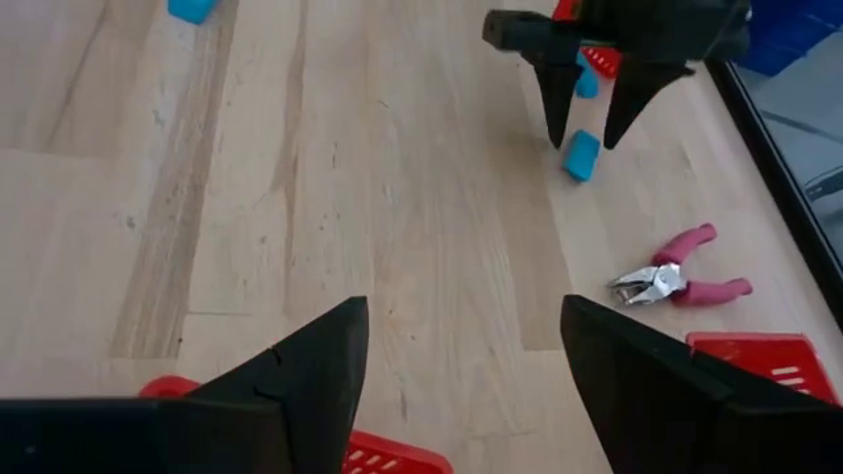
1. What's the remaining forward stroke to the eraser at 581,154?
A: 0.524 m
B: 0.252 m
B
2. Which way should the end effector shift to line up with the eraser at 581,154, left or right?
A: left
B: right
B
